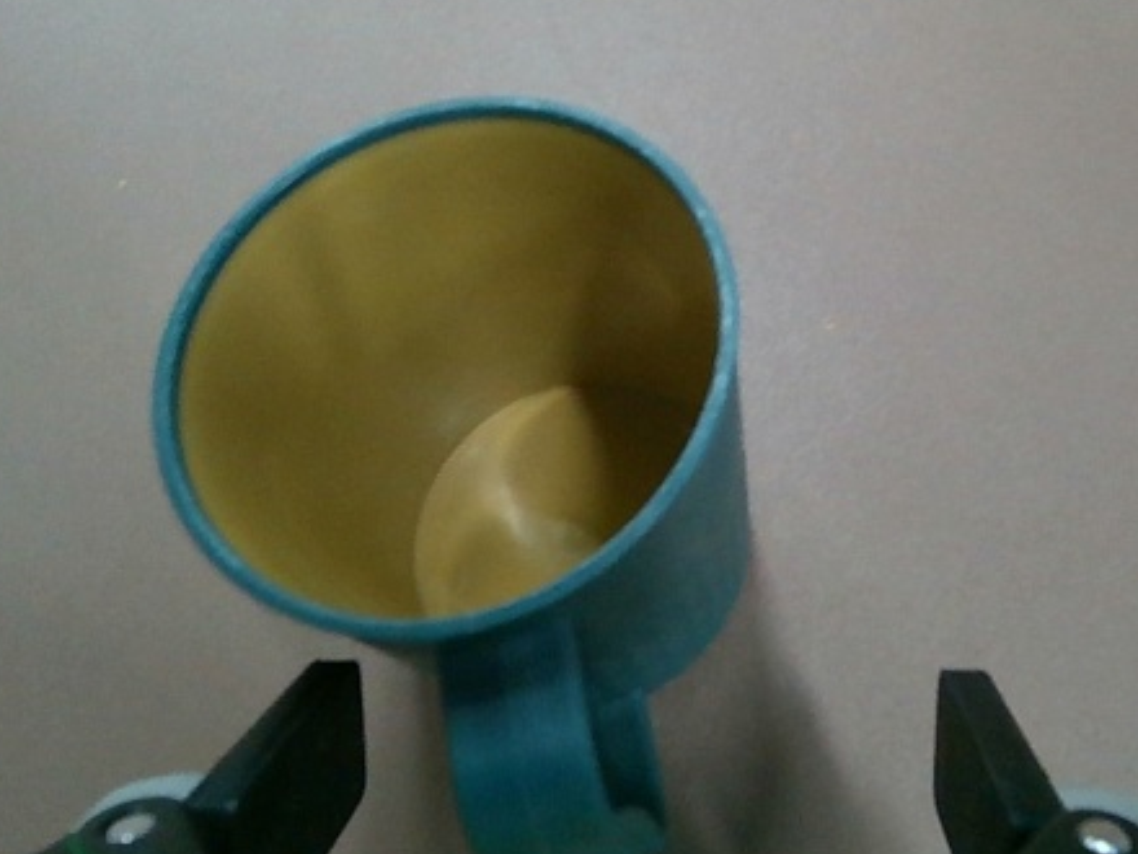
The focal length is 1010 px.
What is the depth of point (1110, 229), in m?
0.249
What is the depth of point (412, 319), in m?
0.180
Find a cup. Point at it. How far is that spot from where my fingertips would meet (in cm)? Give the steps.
Where the fingertips would meet: at (651, 724), depth: about 16.4 cm
Cup: at (451, 410), depth: about 20.5 cm
Forward = object depth - fingertip depth = 20.5 - 16.4 = 4.1 cm
Right of the fingertips: about -4.3 cm
Down from the fingertips: about -4.9 cm
Total distance = sqrt(forward^2 + right^2 + down^2) = sqrt(4.1^2 + (-4.3)^2 + (-4.9)^2) = 7.7 cm
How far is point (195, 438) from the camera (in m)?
0.136
